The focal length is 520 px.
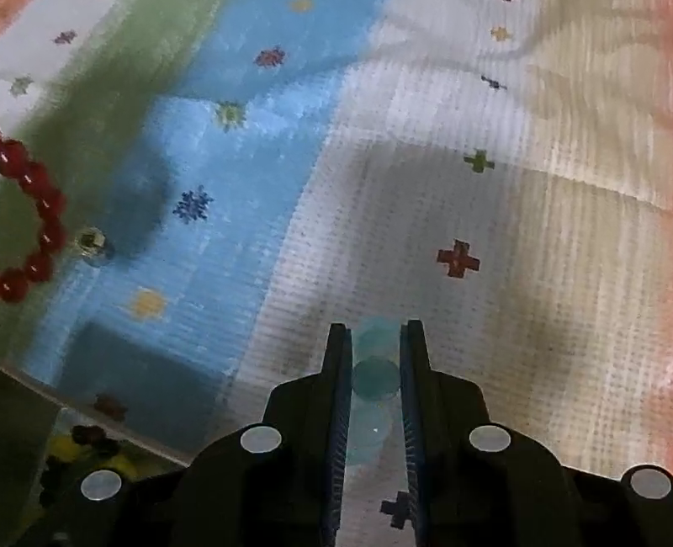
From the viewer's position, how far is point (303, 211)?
259 mm

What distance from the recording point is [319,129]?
27.9 cm

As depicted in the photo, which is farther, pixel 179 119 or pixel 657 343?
pixel 179 119

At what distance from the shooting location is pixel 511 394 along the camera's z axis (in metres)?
0.21

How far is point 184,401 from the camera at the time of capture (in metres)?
0.23

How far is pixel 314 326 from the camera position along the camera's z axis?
0.23 m

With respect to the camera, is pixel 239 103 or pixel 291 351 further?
pixel 239 103

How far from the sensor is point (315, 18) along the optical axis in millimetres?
322

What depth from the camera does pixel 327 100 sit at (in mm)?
285

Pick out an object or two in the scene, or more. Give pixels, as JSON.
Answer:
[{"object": "pale blue bead bracelet", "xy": [373, 372]}]

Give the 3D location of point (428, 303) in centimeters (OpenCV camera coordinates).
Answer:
(4.1, 1.4, 23.2)

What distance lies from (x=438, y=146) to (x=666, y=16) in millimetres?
236

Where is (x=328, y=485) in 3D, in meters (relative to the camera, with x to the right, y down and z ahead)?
(-0.002, 0.033, 0.076)

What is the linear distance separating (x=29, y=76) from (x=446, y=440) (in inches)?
15.55

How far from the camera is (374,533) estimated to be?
0.641ft

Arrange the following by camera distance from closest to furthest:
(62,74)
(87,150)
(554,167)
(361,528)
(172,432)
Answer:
(361,528)
(172,432)
(554,167)
(87,150)
(62,74)

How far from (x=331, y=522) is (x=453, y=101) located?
25.1 cm

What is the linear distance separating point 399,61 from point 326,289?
15.0 cm
